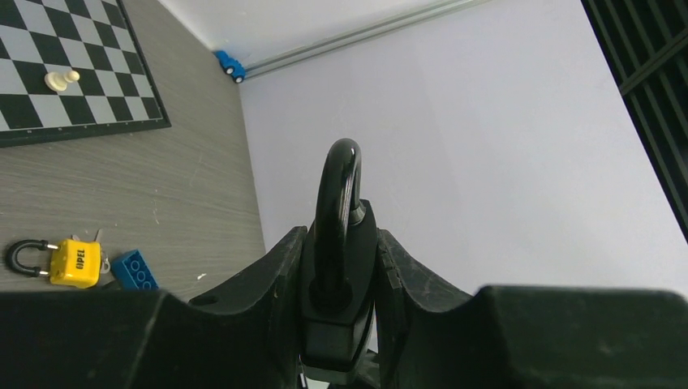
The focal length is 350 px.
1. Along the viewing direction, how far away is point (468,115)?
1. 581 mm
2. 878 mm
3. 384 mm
2. 878 mm
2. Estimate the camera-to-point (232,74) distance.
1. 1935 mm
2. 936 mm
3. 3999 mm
2. 936 mm
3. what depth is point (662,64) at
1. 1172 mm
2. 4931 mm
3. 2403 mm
1. 1172 mm
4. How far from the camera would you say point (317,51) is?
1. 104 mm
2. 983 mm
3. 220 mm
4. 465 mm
2. 983 mm
